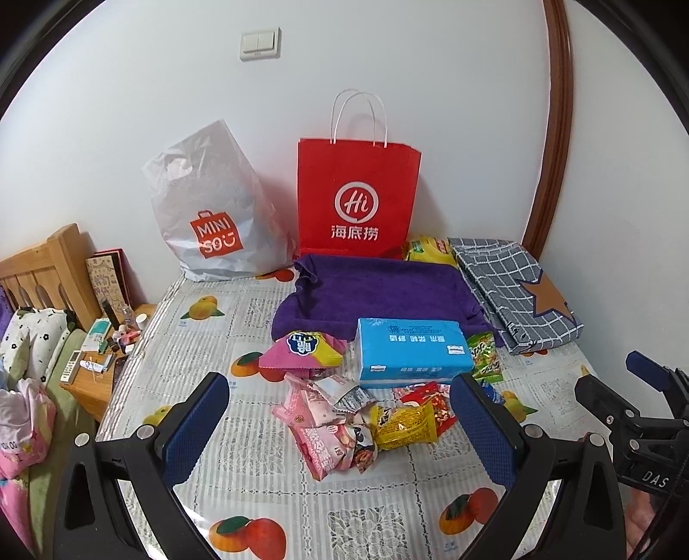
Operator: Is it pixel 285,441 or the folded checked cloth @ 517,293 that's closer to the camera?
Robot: Pixel 285,441
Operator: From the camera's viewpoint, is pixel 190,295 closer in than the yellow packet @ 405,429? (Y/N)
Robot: N
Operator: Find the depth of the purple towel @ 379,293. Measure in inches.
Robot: 20.3 inches
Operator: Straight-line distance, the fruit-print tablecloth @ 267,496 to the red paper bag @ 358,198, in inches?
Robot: 19.5 inches
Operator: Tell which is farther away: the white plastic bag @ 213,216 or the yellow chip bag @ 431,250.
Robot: The yellow chip bag
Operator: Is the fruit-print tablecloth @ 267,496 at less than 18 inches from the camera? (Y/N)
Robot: Y
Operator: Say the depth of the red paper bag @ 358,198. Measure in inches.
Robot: 19.1 inches
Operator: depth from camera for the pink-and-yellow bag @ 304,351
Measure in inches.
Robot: 12.7 inches
